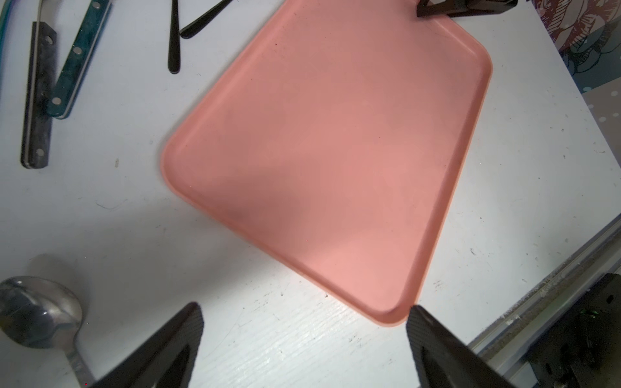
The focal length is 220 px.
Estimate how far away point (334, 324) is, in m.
0.20
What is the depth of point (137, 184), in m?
0.18
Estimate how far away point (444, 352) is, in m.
0.07
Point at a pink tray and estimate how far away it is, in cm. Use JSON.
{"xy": [318, 151], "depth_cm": 22.8}
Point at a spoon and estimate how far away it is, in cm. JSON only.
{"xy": [57, 313], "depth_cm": 15.0}
